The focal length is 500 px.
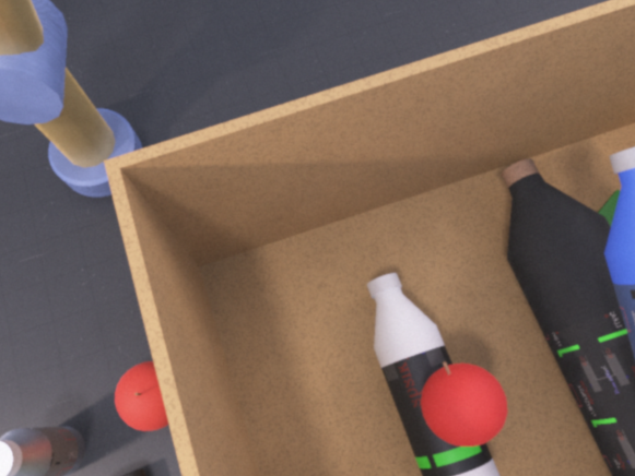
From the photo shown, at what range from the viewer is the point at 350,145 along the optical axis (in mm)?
383

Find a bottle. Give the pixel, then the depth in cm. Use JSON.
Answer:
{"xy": [30, 456], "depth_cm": 37.1}

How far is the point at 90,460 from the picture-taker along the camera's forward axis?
44.7 cm

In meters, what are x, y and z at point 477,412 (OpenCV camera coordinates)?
(0.112, 0.123, 0.348)

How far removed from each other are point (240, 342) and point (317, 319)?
0.259 feet

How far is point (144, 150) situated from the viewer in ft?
1.012

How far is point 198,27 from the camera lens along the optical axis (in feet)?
2.014

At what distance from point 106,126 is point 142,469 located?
0.338 meters

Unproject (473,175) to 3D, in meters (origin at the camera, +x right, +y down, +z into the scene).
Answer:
(0.164, -0.065, 0.540)

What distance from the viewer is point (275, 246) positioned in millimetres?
516

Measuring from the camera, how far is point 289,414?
1.508 ft

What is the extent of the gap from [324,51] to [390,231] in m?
0.237

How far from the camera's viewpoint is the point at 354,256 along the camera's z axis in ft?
1.683

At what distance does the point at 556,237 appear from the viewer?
16.96 inches
